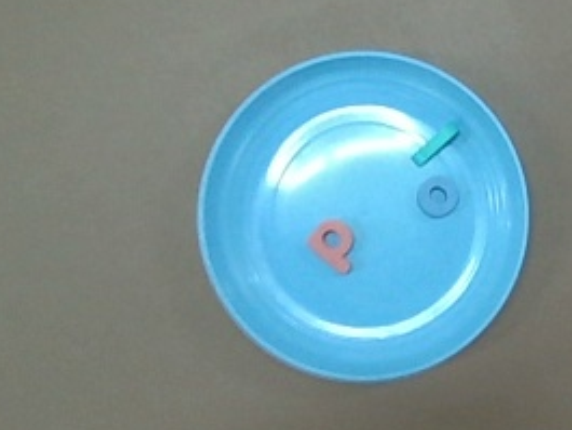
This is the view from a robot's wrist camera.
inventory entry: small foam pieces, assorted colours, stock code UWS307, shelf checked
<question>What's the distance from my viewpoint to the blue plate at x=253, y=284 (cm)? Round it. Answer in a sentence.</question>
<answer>Looking through the camera, the blue plate at x=253, y=284 is about 52 centimeters away.</answer>
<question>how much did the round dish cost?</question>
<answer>i can't tell its price from a photo.</answer>
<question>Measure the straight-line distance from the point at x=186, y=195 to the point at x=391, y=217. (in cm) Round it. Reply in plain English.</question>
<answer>Straight-line distance, the point at x=186, y=195 to the point at x=391, y=217: 13 centimeters.</answer>
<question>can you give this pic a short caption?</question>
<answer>three small pieces on a blue plate</answer>
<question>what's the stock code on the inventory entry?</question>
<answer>the stock code is UWS307.</answer>
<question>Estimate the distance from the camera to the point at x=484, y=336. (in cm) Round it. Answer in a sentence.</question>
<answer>From the lens, the point at x=484, y=336 is about 52 centimeters away.</answer>
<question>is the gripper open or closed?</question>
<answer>can't tell, no gripper in view</answer>
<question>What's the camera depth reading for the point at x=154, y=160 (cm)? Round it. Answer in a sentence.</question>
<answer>The distance between the camera and the point at x=154, y=160 comes out to 54 centimeters.</answer>
